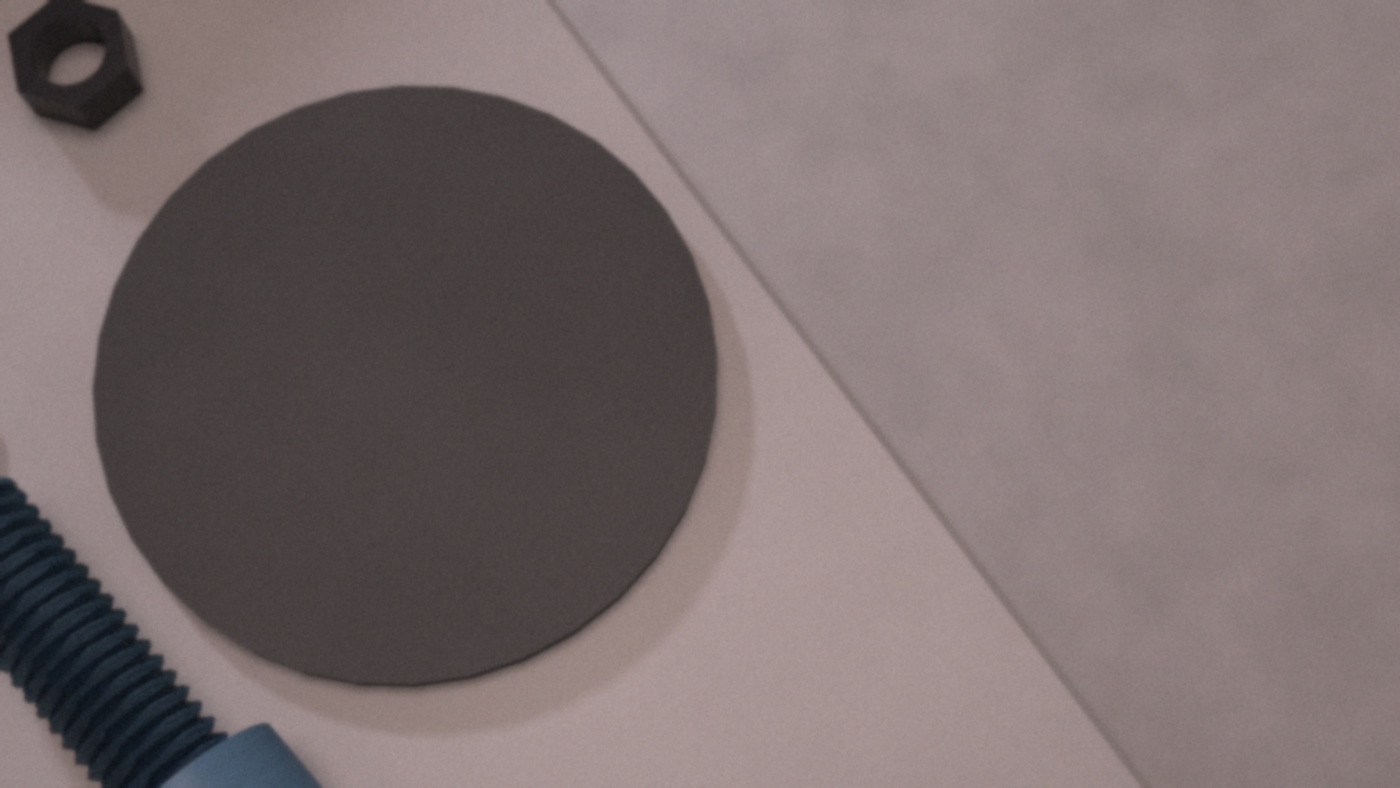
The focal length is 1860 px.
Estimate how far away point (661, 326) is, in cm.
31.5
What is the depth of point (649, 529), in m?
0.306
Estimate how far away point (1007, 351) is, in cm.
96.9
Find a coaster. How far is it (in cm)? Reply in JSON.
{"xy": [405, 386], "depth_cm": 31.2}
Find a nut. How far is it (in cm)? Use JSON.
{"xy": [61, 35], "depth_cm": 32.7}
